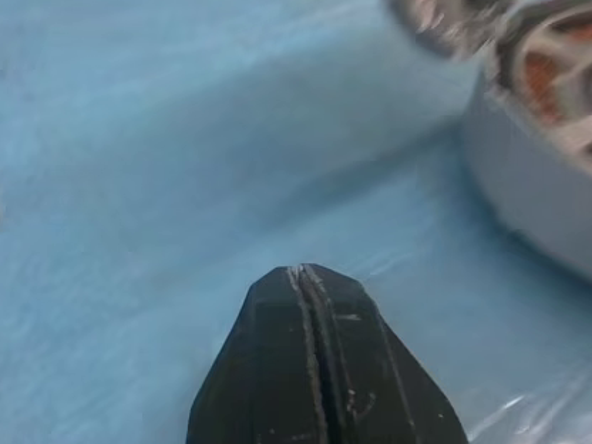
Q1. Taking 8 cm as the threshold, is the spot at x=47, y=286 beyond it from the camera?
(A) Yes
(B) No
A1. A

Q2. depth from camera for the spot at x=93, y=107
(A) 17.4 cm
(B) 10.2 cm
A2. A

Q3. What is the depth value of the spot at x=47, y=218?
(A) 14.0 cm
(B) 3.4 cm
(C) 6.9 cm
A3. A

